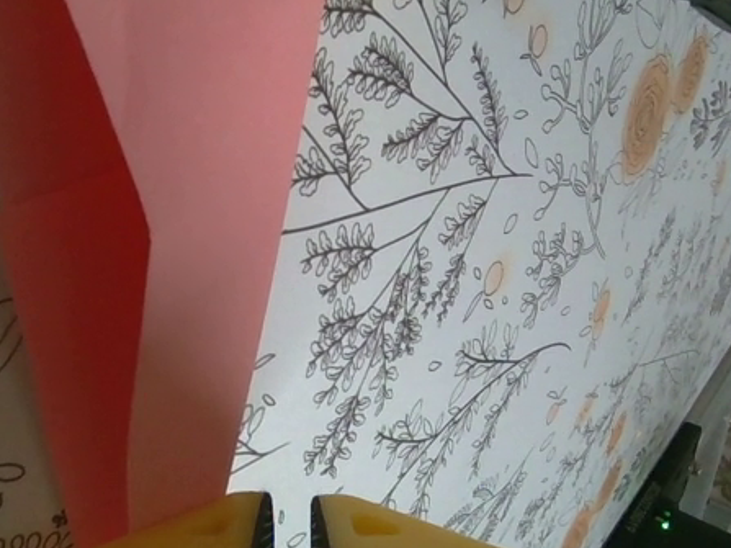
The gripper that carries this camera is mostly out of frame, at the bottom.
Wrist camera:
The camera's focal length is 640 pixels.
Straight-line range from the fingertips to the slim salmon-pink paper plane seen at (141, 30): 6.9 centimetres.
